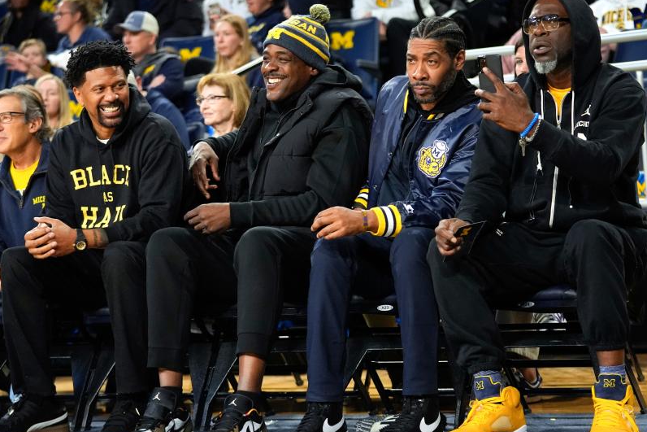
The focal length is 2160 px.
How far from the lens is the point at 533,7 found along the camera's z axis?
7.16 meters

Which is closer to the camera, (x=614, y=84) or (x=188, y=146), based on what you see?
(x=614, y=84)

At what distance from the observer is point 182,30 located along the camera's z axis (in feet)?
55.7

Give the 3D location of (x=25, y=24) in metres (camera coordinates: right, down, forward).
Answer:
(-2.55, -1.65, 18.48)

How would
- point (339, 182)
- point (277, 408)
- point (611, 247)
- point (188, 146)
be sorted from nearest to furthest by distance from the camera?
point (611, 247), point (339, 182), point (277, 408), point (188, 146)

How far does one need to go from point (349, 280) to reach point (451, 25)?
108 cm

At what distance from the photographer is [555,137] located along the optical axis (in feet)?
20.6

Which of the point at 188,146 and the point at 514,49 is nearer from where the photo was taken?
the point at 514,49

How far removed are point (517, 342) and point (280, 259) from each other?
2.77 feet

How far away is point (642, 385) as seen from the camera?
8.99 meters

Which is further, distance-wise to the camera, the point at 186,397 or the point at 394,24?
the point at 394,24

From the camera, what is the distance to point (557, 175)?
22.3ft

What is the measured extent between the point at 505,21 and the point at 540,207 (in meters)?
8.60

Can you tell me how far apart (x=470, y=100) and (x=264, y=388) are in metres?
2.96

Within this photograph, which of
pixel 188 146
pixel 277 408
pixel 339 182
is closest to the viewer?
pixel 339 182

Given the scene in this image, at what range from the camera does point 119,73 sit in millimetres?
8239

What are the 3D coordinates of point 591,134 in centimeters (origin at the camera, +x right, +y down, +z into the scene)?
(83, -25, 669)

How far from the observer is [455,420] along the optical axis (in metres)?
6.93

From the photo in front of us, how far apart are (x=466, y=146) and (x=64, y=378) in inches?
199

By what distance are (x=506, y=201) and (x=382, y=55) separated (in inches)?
303

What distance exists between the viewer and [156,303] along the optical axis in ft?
23.8

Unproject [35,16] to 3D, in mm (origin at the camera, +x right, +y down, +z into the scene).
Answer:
(-2477, -1712, 18522)

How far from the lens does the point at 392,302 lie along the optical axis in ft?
23.6
